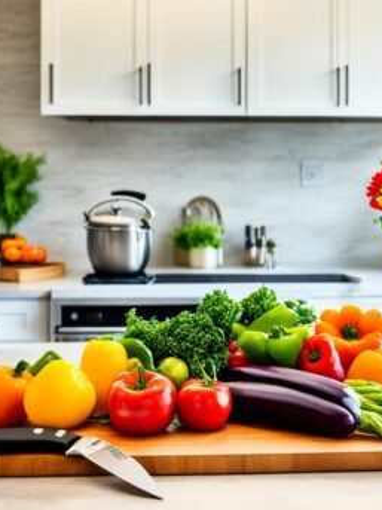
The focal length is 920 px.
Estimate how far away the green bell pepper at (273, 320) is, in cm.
168.4
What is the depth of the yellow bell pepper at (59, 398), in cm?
129.3
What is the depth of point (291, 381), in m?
1.394
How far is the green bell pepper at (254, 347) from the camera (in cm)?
157.5
